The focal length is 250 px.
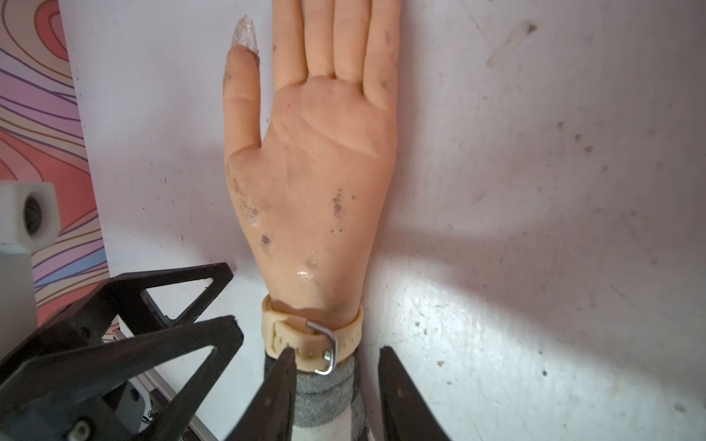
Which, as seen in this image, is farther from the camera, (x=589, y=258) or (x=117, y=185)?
(x=117, y=185)

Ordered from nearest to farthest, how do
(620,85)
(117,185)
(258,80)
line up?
(620,85) → (258,80) → (117,185)

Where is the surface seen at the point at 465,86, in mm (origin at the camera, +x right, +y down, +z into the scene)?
(49, -49, 98)

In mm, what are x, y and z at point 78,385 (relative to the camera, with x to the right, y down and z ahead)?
(-102, 60, 96)

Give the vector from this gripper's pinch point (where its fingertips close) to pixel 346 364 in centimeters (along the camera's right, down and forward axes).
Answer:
(0.2, 1.9, 3.2)

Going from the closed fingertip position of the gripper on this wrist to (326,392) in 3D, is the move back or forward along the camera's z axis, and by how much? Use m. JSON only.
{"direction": "forward", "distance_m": 0.028}

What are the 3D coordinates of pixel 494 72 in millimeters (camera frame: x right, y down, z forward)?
(57, -52, 93)

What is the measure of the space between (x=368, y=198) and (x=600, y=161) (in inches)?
3.09

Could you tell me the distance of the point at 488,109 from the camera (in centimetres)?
9.5

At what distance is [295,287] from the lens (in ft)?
0.38

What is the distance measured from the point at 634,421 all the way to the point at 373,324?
4.13 inches

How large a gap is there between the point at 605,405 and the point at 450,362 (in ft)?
0.18

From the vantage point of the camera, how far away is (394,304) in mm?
136

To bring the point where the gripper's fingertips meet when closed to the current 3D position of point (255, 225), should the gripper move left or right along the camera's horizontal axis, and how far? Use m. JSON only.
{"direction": "left", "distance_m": 0.041}

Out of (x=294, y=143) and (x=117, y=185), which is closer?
(x=294, y=143)

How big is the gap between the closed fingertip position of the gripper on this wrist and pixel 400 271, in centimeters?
5.3

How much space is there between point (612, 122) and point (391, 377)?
0.10 metres

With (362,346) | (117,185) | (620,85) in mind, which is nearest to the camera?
(620,85)

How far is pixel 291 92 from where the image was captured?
112mm

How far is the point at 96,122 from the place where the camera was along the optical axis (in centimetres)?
36.9

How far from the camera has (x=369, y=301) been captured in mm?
145

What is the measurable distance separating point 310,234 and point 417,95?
0.07m

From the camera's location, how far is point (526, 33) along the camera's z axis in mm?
86

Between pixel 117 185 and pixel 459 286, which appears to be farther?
pixel 117 185

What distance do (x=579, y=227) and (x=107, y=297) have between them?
268mm

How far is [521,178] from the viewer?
0.09 meters

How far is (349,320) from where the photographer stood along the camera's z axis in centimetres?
12.5
